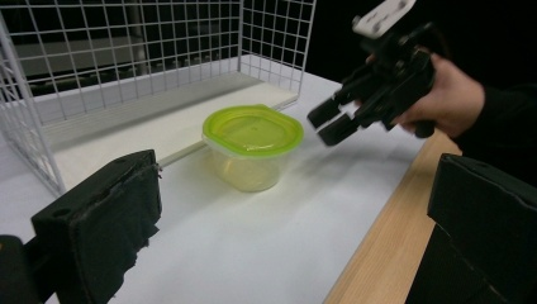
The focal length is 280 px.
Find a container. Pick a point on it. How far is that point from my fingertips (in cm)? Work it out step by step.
Where the fingertips would meet: at (292, 170), depth ≈ 11.4 cm
Container: at (253, 148), depth ≈ 26.5 cm
Forward = object depth - fingertip depth = 26.5 - 11.4 = 15.1 cm
Right of the fingertips ≈ -2.4 cm
Down from the fingertips ≈ -1.1 cm
Straight-line distance = √(forward² + right² + down²) = √(15.1² + (-2.4)² + (-1.1)²) = 15.3 cm
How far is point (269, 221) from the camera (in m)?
0.271
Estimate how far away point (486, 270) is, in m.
0.070
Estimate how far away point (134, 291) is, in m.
0.199
